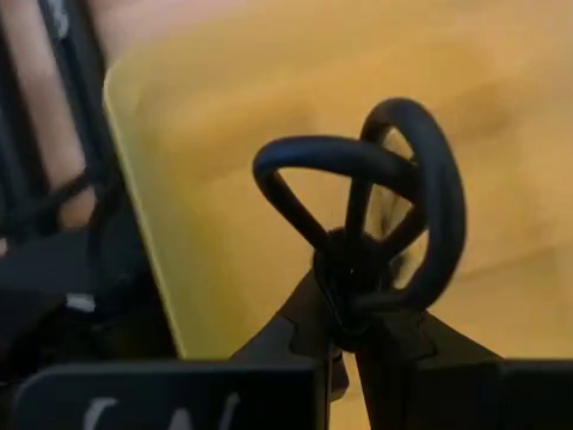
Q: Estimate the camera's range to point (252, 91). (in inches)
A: 8.5 inches, roughly.
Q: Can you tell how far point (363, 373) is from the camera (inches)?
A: Estimated at 3.4 inches.
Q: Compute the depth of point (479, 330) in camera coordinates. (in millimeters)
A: That's 201 millimeters.
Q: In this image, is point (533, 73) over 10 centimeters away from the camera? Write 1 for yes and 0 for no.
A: 1
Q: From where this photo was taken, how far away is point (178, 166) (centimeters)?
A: 21.7 centimeters from the camera.
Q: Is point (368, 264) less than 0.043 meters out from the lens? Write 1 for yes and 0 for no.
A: 0
